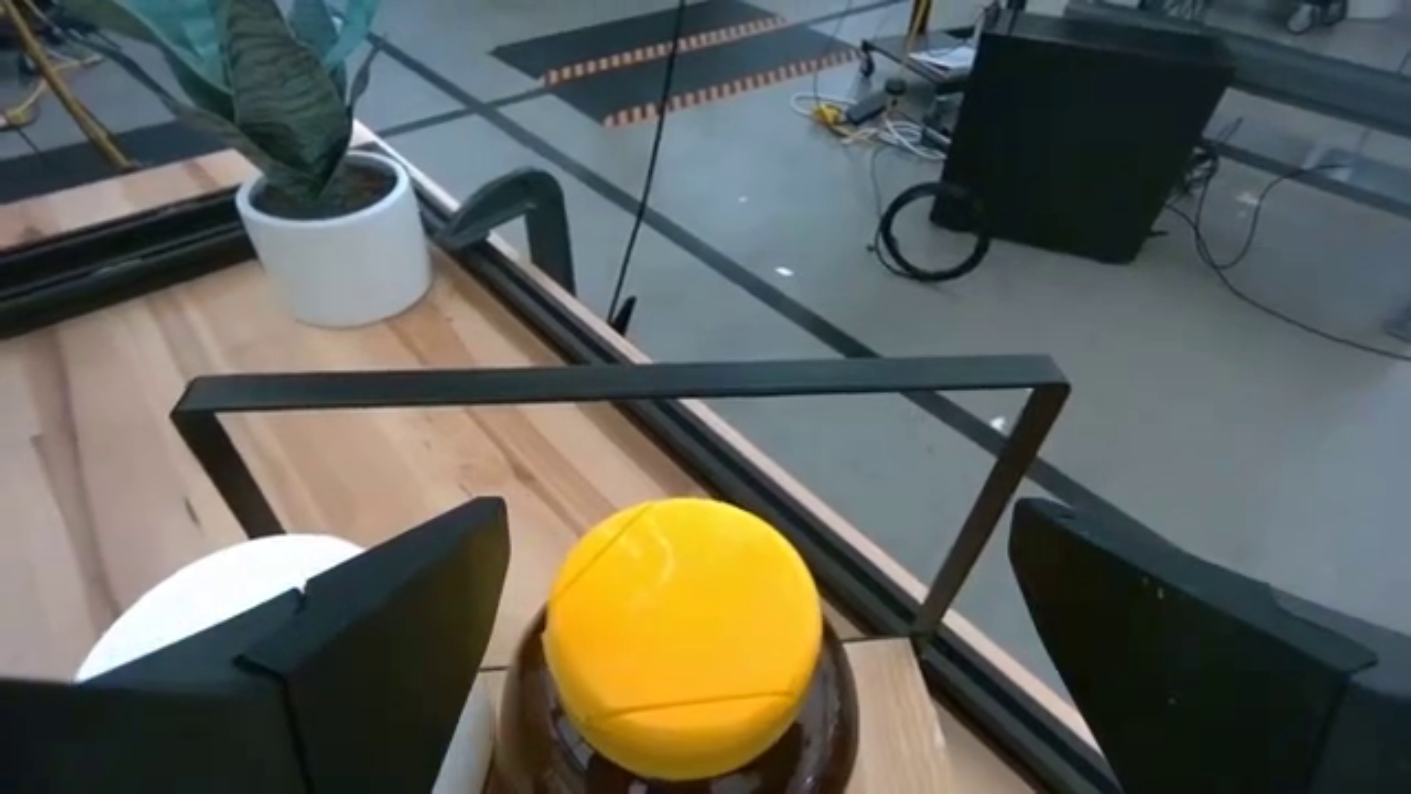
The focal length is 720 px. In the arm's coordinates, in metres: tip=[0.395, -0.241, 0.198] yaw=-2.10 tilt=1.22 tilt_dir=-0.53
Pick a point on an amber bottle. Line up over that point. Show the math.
Amber bottle: pixel (686, 607)
Going straight down, the gripper lands at: (762, 587)
Gap right in the image ≈ -0.013 m
Gap up in the image ≈ -0.004 m
Image right, in the arm's axes = (cos(yaw), sin(yaw)) = (cos(-2.10), sin(-2.10)) = (-0.505, -0.863)
Image up, in the arm's axes = (-sin(yaw), cos(yaw)) = (0.863, -0.505)
Move = gap right × image right + gap up × image up = -0.013 × (-0.505, -0.863) + (-0.004) × (0.863, -0.505) = (0.003, 0.013) m
Goal = tip + move = (0.395, -0.241) + (0.003, 0.013) = (0.398, -0.228) m
Length of the move = √(0.003² + 0.013²) = 0.013 m
Lined up before moving (within 0.02 m)? 0.013 < 0.02, so yes
